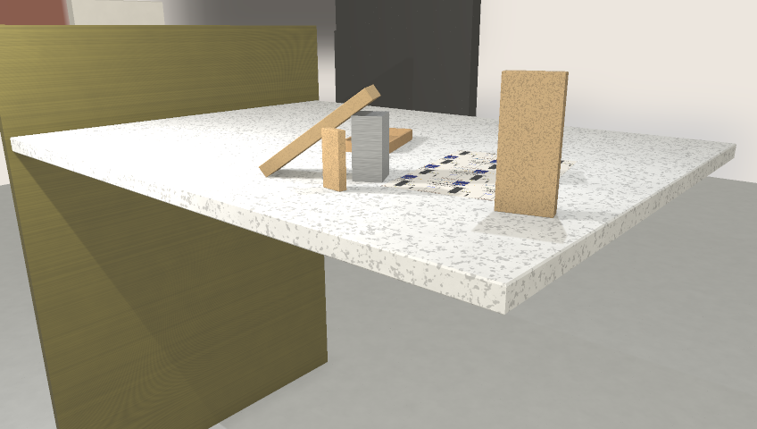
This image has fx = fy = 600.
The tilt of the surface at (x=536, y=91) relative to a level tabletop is 90°.
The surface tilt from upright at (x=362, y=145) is 0°.
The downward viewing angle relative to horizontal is 17°.
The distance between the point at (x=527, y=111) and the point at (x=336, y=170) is 266 mm.
